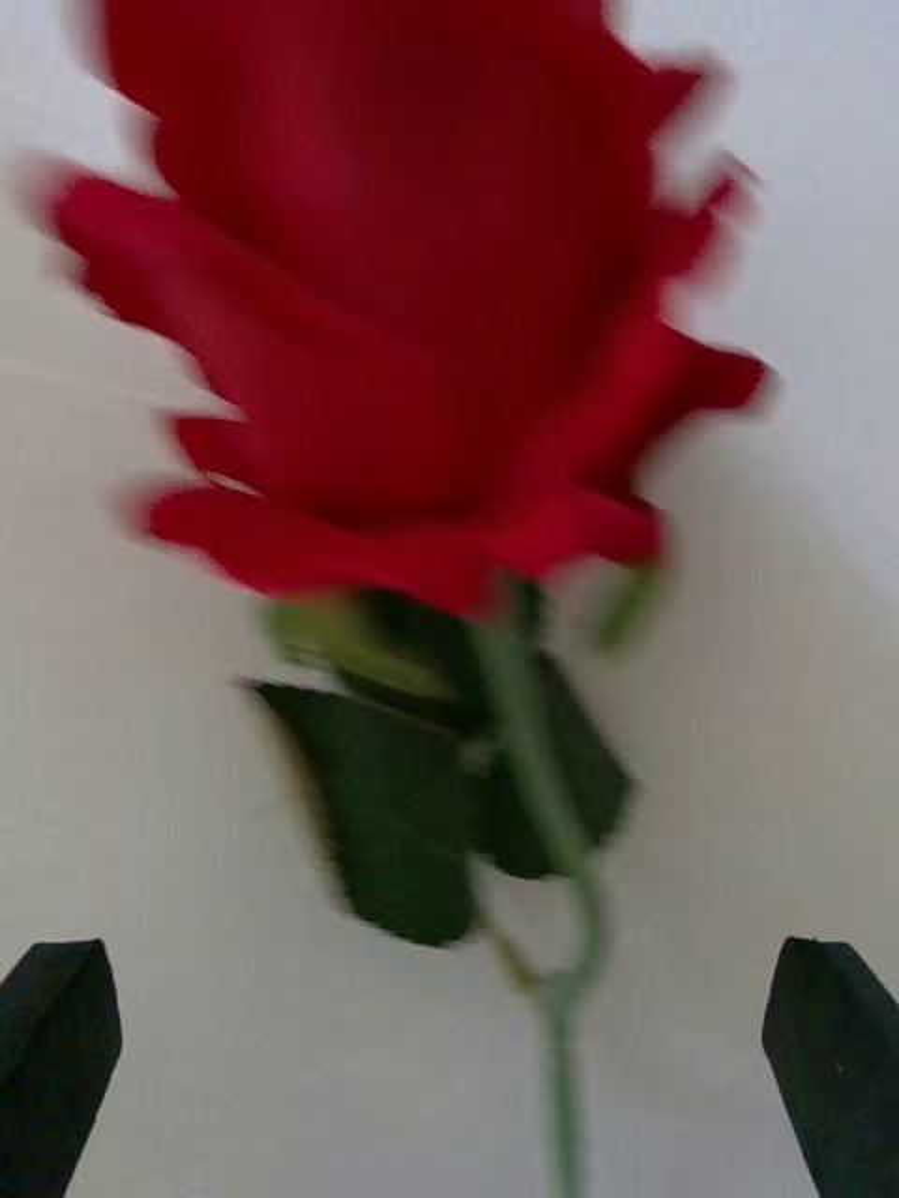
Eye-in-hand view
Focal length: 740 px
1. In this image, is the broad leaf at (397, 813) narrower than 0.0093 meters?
no
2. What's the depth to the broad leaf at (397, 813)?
11.0 centimeters or so.
